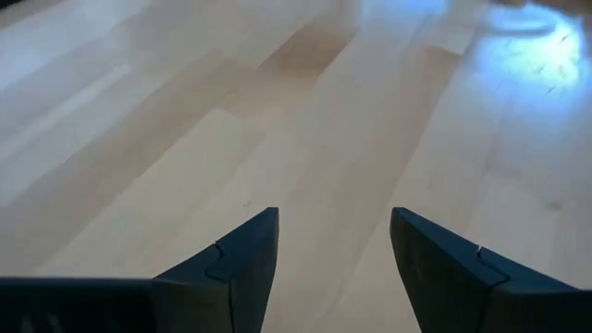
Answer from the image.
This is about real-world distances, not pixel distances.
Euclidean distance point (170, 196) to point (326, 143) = 10.6 centimeters
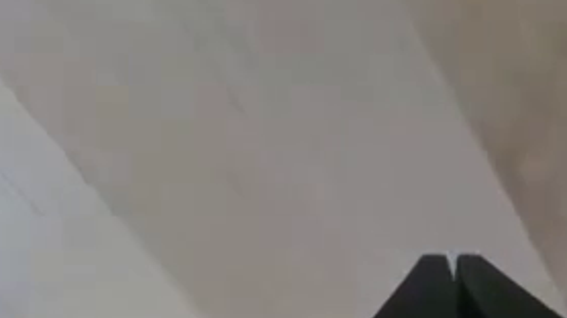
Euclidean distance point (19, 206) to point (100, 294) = 3.2 centimeters
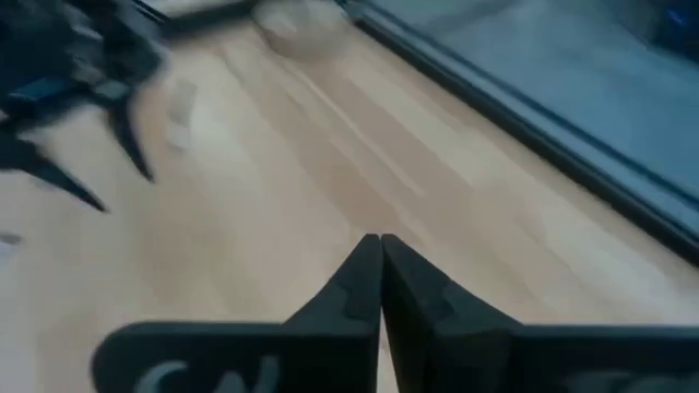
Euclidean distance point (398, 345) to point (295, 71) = 52.8 centimeters
